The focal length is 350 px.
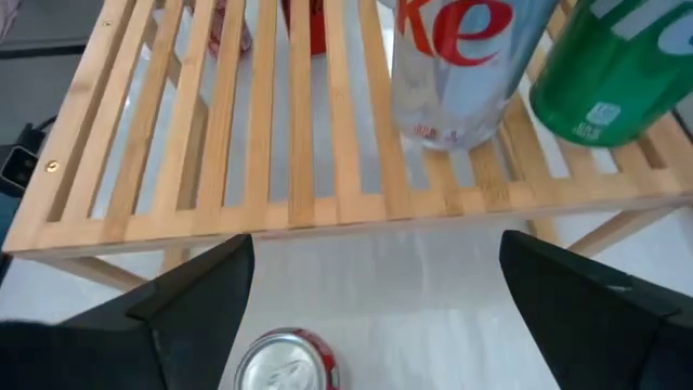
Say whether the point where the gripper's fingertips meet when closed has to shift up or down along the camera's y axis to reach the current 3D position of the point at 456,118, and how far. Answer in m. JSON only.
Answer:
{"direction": "up", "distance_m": 0.056}

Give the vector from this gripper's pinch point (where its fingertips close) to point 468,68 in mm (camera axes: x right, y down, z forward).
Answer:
(41, -71, 38)

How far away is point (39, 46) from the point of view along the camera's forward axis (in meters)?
1.71

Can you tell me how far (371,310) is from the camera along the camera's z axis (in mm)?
329

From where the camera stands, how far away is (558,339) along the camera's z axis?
8.4 centimetres

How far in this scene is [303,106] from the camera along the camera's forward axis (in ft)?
0.76

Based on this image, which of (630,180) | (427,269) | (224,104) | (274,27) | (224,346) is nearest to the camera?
(224,346)

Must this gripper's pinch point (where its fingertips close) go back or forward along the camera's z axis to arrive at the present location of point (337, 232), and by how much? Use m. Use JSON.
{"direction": "forward", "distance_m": 0.091}

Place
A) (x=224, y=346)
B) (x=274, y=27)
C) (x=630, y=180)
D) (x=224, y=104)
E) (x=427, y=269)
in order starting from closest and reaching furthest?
(x=224, y=346) → (x=630, y=180) → (x=224, y=104) → (x=274, y=27) → (x=427, y=269)

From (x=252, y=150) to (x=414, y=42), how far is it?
117mm

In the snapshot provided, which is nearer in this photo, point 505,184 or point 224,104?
point 505,184

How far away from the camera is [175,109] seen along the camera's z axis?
238 mm

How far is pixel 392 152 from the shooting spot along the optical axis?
21.1cm

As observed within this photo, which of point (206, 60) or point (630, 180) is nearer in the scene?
point (630, 180)

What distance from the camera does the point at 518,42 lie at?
139mm

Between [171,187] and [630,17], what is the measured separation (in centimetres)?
23.8

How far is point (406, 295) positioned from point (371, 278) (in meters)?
0.04

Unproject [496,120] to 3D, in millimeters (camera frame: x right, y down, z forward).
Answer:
(82, -39, 189)

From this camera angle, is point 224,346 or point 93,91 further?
point 93,91

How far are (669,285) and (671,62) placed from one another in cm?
27.6

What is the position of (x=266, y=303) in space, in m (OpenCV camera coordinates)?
(-0.076, 0.106, 0.339)

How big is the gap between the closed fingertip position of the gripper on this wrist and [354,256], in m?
0.25

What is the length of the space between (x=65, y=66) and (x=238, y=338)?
75.02 inches

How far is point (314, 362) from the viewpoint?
0.20 m

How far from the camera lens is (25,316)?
348 mm

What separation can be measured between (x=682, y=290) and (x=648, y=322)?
36.2 centimetres

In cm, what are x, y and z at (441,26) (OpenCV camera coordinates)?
(3.7, -6.5, 13.6)
